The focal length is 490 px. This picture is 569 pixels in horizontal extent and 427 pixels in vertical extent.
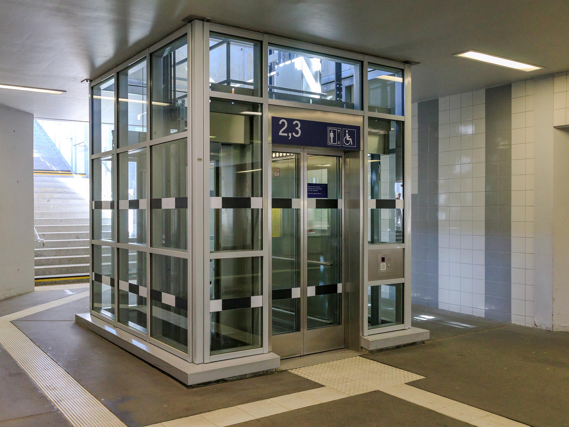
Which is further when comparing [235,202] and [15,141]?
[15,141]

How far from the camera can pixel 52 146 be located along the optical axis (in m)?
17.6

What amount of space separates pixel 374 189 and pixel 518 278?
2837mm

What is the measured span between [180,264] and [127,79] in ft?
8.35

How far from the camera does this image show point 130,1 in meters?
3.99

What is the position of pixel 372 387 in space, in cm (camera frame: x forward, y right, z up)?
(432, 78, -154)

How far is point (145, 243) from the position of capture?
5.39 metres

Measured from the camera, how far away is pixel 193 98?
176 inches

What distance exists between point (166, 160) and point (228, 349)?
78.8 inches

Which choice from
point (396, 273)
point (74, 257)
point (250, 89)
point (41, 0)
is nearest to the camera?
point (41, 0)

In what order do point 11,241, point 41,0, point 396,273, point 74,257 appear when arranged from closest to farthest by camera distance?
1. point 41,0
2. point 396,273
3. point 11,241
4. point 74,257

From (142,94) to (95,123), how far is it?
1581 mm

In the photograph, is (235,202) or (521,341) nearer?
(235,202)

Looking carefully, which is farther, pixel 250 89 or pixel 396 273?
pixel 396 273

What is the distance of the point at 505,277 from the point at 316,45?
4.33 meters

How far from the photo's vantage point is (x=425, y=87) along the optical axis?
23.2ft

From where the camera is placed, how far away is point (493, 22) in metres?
4.53

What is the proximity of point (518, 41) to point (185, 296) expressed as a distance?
4.31 m

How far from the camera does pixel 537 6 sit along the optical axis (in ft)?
13.8

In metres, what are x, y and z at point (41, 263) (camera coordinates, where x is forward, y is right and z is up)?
(11.35, -5.67, -1.16)

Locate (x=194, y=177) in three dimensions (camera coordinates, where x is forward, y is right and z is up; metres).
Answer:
(4.48, -0.83, 0.34)

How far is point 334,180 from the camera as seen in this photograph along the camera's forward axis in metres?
5.55

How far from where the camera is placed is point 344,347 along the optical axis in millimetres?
5607
